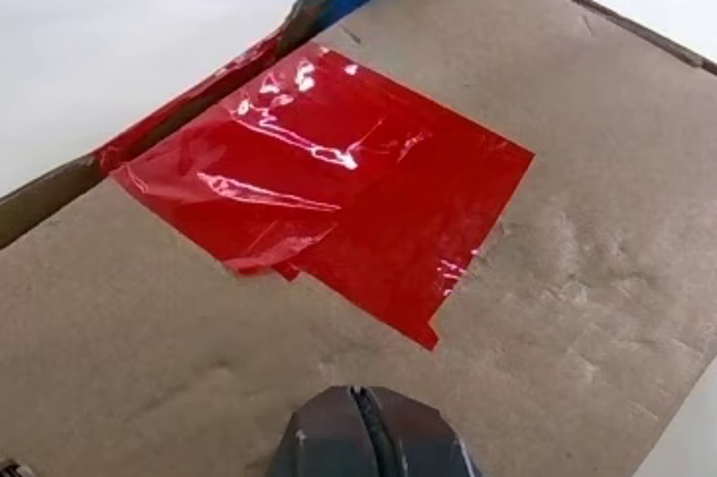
the tape at pixel 325,180 grip opening: 5cm
